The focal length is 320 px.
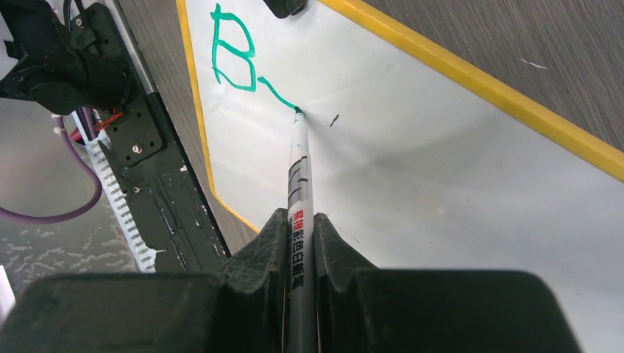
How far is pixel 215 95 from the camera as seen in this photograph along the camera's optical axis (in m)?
0.207

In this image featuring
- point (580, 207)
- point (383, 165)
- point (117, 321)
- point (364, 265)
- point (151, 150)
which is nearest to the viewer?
point (117, 321)

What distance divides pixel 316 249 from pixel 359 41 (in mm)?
79

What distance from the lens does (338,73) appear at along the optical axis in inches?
5.38

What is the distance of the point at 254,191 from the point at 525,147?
0.213 meters

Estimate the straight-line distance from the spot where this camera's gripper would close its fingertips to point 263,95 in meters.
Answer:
0.075

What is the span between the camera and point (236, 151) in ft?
0.810

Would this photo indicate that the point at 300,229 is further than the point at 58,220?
No

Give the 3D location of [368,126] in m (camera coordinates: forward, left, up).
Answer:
(0.147, -0.028, 0.025)

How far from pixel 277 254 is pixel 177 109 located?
34.7cm

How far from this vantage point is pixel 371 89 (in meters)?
0.131

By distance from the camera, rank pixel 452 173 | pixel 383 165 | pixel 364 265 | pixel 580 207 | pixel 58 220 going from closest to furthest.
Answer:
pixel 364 265
pixel 580 207
pixel 452 173
pixel 383 165
pixel 58 220

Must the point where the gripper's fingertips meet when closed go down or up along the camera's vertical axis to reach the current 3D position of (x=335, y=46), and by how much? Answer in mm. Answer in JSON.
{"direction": "up", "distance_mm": 72}

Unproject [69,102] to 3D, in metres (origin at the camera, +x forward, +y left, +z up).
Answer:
(0.317, 0.240, 0.078)

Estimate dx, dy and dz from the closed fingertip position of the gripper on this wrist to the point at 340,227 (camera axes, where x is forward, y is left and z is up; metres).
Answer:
(0.081, -0.026, -0.016)

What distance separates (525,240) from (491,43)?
24.4cm

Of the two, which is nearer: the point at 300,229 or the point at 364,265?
the point at 364,265

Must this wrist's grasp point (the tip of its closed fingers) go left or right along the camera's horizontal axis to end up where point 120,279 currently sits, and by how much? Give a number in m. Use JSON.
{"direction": "left", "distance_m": 0.017}

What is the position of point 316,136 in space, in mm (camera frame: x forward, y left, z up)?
(175, -5, 24)

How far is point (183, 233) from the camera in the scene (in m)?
0.401

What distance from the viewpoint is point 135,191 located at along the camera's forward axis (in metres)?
0.405

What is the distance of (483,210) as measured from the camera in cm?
14.0

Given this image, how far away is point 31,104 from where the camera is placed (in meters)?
0.437

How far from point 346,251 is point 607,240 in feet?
0.324

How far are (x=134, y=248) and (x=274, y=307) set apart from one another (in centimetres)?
41.3

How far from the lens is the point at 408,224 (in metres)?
0.181

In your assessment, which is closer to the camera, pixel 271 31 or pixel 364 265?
pixel 364 265
